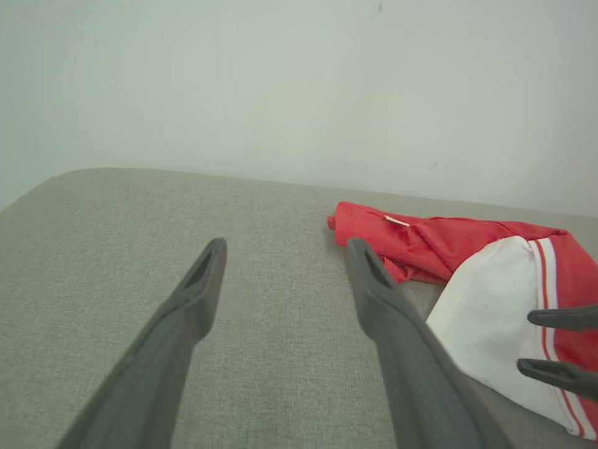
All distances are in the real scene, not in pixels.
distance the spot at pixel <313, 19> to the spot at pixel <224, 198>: 0.316 meters
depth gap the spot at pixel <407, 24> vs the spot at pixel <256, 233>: 0.143 meters
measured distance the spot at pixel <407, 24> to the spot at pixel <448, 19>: 0.064 meters
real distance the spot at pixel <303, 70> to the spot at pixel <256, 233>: 0.321 meters
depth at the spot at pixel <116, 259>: 0.269 meters
